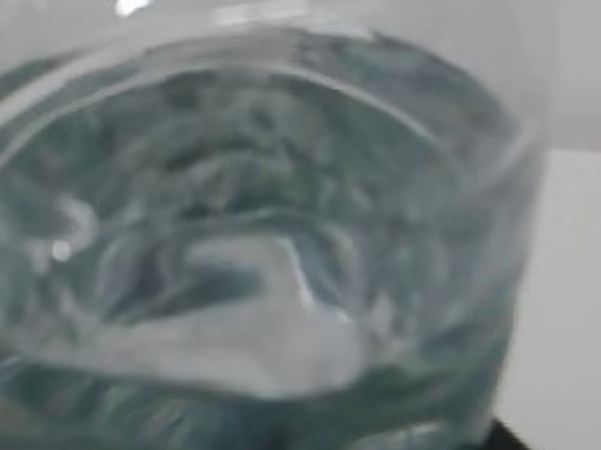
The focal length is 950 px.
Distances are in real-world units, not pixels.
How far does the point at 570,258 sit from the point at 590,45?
0.090 metres

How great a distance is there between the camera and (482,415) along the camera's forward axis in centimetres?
20.0

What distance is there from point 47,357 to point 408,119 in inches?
6.01

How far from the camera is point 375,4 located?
308mm

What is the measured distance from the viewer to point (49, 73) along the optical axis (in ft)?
1.093

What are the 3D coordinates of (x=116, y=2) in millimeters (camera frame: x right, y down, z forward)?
(-63, -76, 323)

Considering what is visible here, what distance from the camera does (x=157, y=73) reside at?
0.322 metres

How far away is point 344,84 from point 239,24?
0.041 meters

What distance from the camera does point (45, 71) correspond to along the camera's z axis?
1.095 ft

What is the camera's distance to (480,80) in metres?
0.315

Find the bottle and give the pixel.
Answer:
(209, 252)

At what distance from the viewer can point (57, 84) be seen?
328mm

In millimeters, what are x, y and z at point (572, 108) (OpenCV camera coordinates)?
(87, -38, 315)

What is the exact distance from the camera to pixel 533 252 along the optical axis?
246 mm
